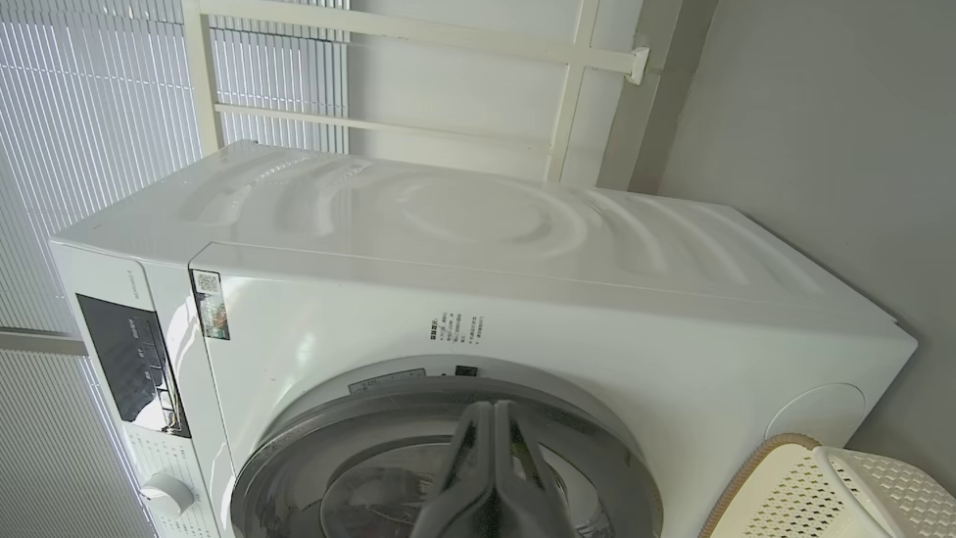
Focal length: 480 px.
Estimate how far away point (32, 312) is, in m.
1.340
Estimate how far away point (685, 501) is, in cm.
55.2
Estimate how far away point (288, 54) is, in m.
1.015
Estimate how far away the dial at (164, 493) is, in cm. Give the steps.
Real span ≈ 5.4 cm
Edge pixels: (149, 478), (183, 512)
Span in pixels = √((183 - 149)² + (512 - 478)²) = 48 px
Distance from the camera = focal length × real span / span in pixels = 480 × 5.4 / 48 = 54.0 cm
